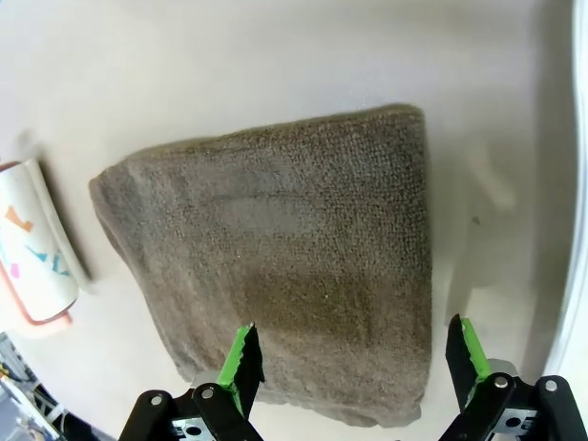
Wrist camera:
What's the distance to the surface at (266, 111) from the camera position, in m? approximately 0.13 m
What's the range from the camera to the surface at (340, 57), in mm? approximately 113 mm
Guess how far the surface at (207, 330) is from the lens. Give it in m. approximately 0.18 m
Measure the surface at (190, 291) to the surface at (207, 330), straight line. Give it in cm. approximately 3 cm
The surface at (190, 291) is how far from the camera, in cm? approximately 18 cm
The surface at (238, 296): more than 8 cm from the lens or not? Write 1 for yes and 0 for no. 1
